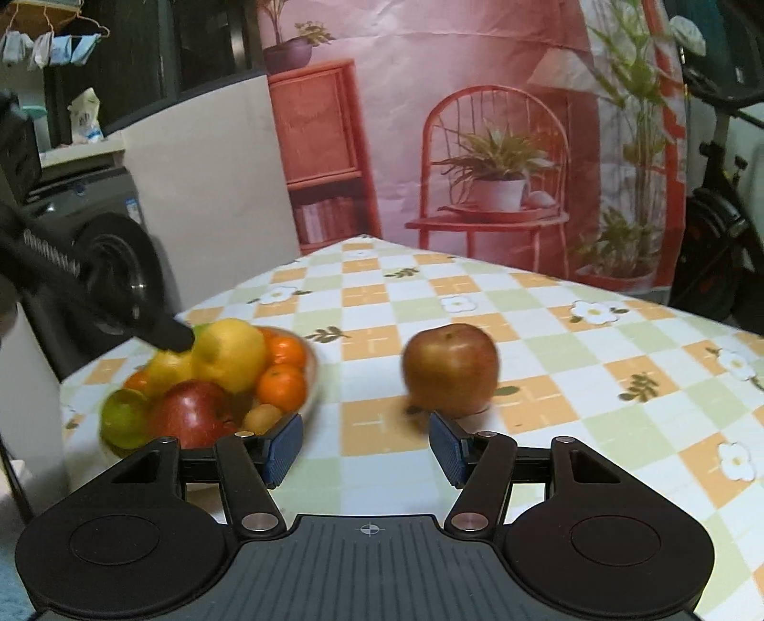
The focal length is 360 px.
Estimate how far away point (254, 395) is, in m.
0.245
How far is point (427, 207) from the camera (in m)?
0.844
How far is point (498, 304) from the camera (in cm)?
37.2
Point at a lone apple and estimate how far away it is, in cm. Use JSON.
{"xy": [450, 368], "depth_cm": 20.8}
